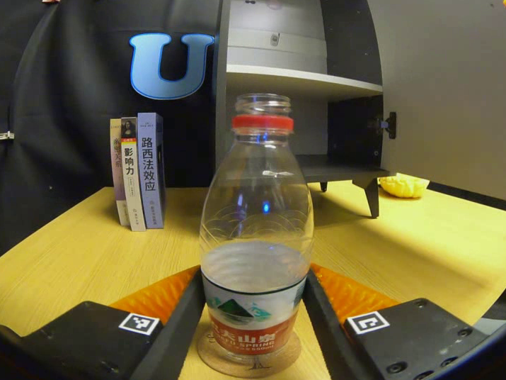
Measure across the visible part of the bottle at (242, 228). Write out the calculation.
True size ≈ 5.7 cm
Opposite edges: (200, 228), (313, 228)
Apparent size = 313 − 200 = 113 px
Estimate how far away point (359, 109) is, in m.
0.50
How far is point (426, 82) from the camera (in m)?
0.29
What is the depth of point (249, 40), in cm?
58.6
